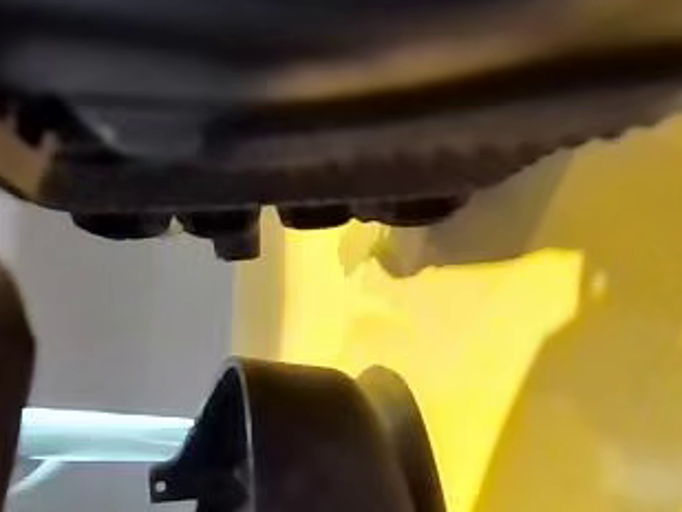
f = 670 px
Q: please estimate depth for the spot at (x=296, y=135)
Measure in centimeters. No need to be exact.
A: around 7 cm
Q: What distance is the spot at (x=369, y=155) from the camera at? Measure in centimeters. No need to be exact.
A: around 7 cm
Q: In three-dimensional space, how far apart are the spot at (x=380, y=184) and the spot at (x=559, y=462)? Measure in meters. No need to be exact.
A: around 0.09 m
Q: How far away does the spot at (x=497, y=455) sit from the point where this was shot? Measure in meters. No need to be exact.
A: around 0.15 m
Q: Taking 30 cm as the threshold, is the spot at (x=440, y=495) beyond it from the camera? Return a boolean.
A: false
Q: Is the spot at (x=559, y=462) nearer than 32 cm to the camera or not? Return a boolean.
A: true
